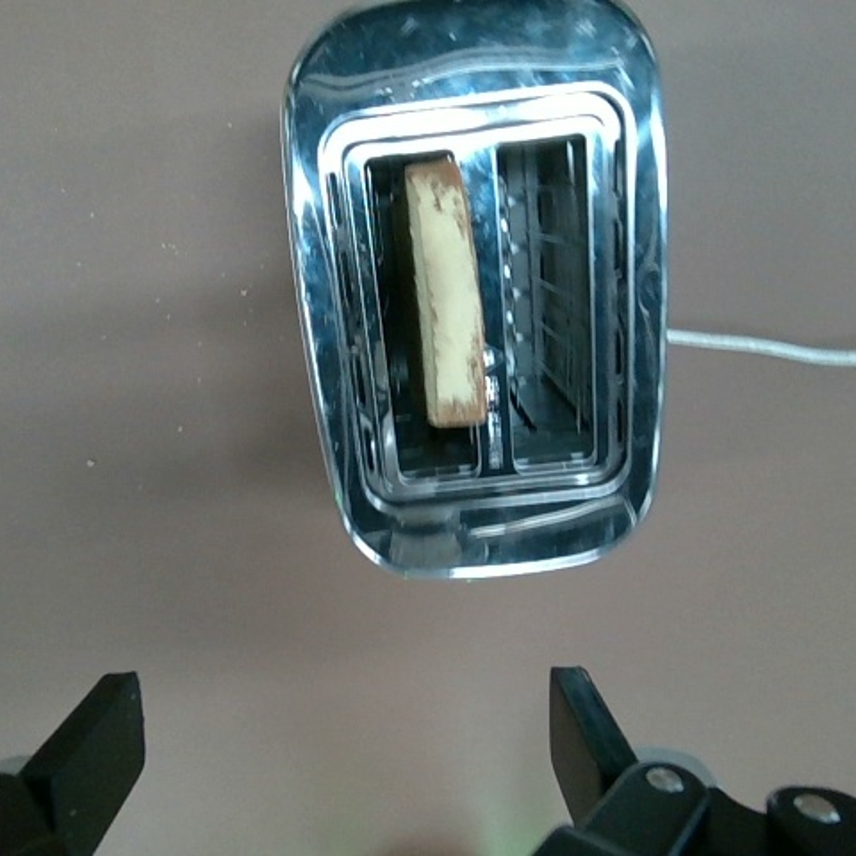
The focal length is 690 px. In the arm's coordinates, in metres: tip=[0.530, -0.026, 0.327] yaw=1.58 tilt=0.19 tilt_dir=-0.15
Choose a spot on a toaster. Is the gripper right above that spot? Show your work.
Toaster: pixel (336, 448)
Going straight down, the gripper lands at: (375, 458)
Gap right in the image ≈ -0.018 m
Gap up in the image ≈ 0.005 m
Image right, in the arm's axes = (cos(yaw), sin(yaw)) = (cos(1.58), sin(1.58)) = (-0.009, 1.000)
Image up, in the arm's axes = (-sin(yaw), cos(yaw)) = (-1.000, -0.009)
Move = gap right × image right + gap up × image up = -0.018 × (-0.009, 1.000) + 0.005 × (-1.000, -0.009) = (-0.005, -0.018) m
Target = tip + move = (0.530, -0.026) + (-0.005, -0.018) = (0.525, -0.044) m
Distance to move = √((-0.005)² + (-0.018)²) = 0.019 m
Lined up (within 0.02 m)? 0.019 < 0.02, so yes
